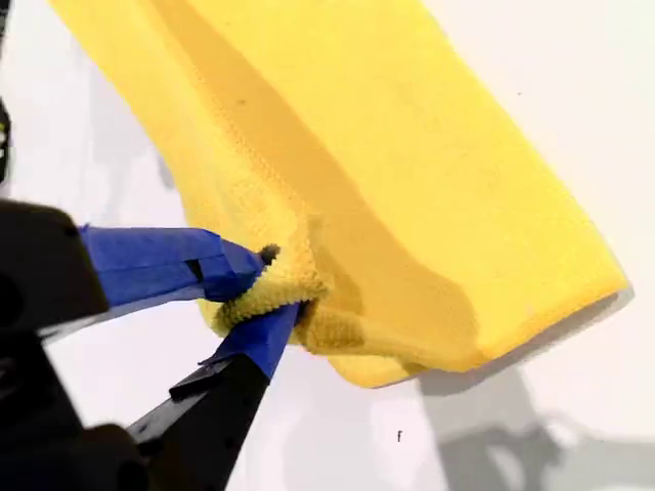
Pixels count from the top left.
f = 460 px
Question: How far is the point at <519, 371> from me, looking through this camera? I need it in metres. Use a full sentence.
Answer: Seen from the camera, the point at <519, 371> lies at a depth of 0.176 m.

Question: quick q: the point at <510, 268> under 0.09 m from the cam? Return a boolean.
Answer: False

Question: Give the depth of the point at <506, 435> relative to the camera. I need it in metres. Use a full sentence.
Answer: Along the camera's viewing axis, the point at <506, 435> is 0.177 m out.

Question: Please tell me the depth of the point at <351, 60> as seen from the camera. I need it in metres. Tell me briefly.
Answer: The scene depth at the point at <351, 60> is 0.217 m.

